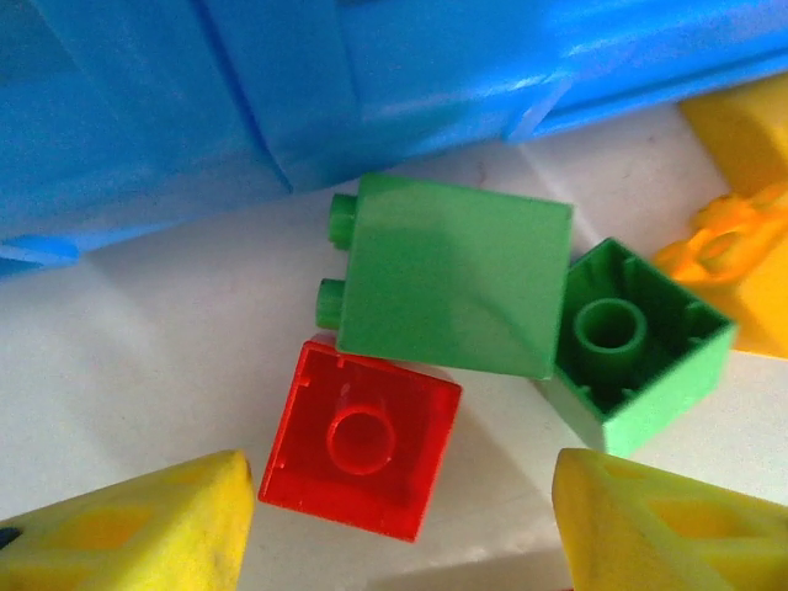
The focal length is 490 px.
Estimate from the photo: is the smooth green brick at pixel [450, 289] within 2 centimetres of the gripper's fingertips in a straight line? (yes/no)
No
Which direction in the image, down or up, should the smooth green brick at pixel [450, 289] be moved toward the glossy red brick at pixel [360, 440]?
Down
